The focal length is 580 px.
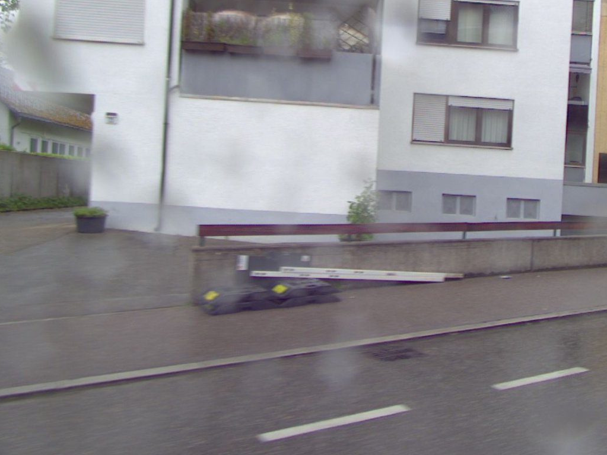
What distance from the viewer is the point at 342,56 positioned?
41.8ft

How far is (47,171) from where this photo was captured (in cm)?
2455

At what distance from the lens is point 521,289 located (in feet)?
26.2

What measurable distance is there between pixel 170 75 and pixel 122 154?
1.98 m

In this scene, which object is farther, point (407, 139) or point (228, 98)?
point (407, 139)

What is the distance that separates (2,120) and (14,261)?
20.0 metres

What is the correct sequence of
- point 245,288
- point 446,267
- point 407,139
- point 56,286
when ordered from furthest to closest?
point 407,139 > point 446,267 > point 56,286 > point 245,288

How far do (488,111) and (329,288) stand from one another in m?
11.4

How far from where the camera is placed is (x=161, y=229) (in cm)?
1315

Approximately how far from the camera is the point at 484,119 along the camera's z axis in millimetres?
16755

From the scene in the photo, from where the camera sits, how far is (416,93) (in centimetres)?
1642

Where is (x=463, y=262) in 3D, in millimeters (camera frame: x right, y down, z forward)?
(2460, 517, 8868)

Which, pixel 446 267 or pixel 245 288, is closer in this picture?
pixel 245 288

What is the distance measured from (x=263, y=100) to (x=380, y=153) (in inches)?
190

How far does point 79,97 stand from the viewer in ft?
47.2

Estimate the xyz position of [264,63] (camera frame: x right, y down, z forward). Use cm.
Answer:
(-85, -347, 1278)

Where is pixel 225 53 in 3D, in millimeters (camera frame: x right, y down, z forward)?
(-1682, -3669, 12792)

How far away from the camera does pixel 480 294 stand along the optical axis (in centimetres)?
804

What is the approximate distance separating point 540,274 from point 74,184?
22720mm

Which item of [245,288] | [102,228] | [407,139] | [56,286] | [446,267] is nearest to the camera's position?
[245,288]

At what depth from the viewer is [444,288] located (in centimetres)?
842

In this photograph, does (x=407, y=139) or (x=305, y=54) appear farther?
(x=407, y=139)

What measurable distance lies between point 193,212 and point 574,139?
18.9 metres
